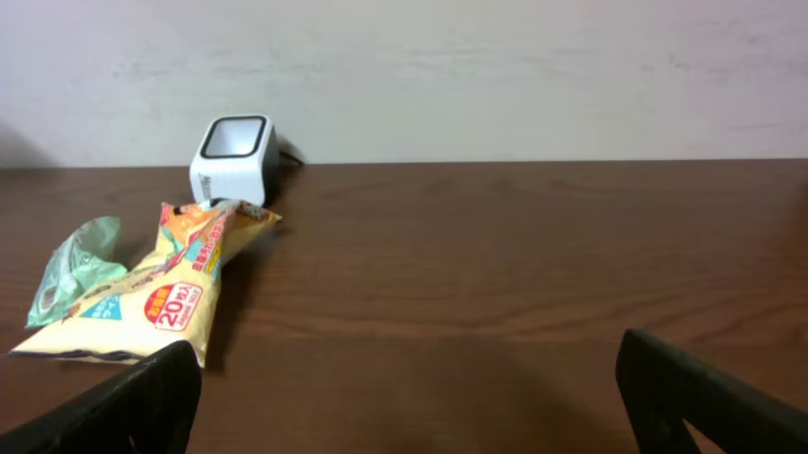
Determine the left-right offset of the small teal packet from the fingertips.
For the small teal packet: 27.3 cm to the left.

How far is the small teal packet in front of your fingers, counting only the direction they point?
22.4 cm in the pointing direction.

